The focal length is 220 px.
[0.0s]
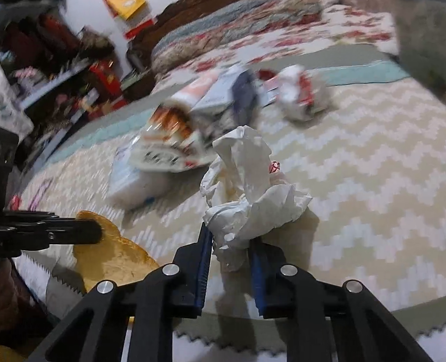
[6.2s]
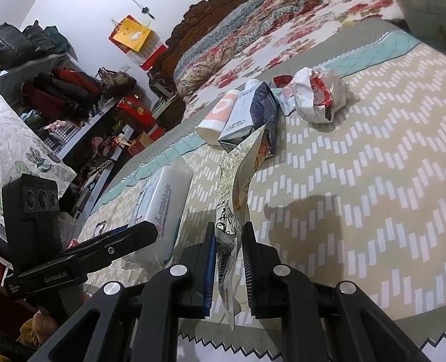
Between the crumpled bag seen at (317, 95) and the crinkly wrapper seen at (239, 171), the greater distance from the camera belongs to the crumpled bag.
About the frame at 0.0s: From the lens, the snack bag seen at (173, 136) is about 23.0 cm away.
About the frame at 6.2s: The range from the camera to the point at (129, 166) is 78.8 cm.
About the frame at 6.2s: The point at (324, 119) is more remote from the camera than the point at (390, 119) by 4.5 cm.
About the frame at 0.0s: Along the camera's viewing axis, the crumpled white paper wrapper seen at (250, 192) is 9.5 cm out.
